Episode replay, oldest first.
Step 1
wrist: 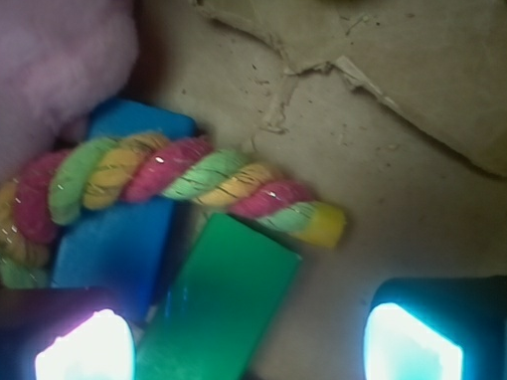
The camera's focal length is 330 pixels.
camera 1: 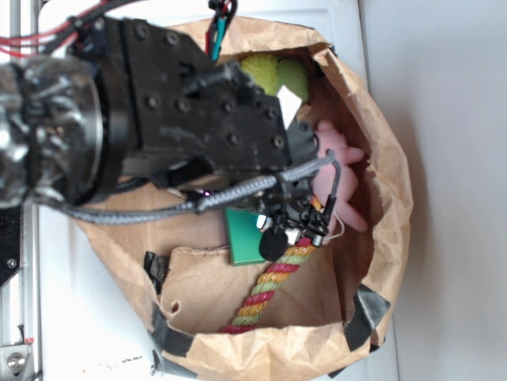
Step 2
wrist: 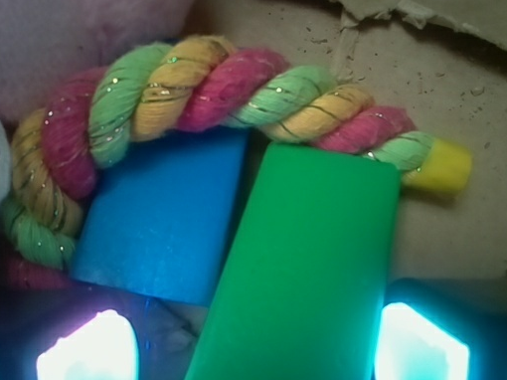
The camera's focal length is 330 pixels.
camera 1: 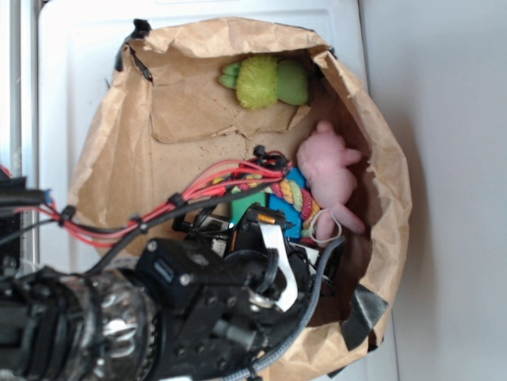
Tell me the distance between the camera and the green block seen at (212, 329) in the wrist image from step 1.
That's 96 mm.
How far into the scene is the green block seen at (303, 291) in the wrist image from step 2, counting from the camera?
Approximately 68 mm.
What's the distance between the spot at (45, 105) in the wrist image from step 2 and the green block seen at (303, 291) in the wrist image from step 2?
It's about 69 mm.
